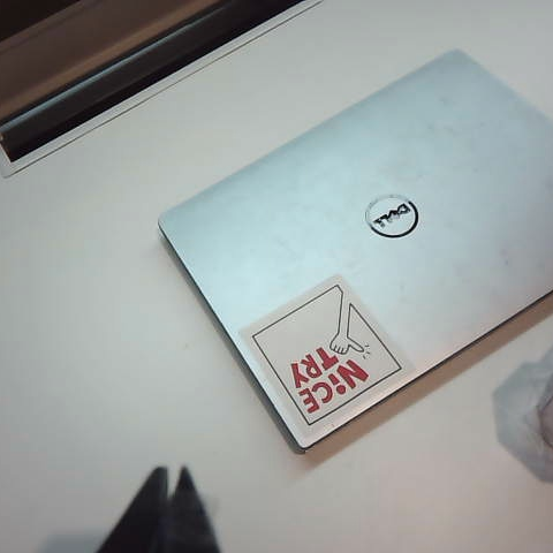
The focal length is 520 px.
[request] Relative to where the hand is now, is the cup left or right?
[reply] right
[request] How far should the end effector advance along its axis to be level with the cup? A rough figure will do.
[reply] 21 cm
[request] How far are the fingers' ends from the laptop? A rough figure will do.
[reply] 36 cm
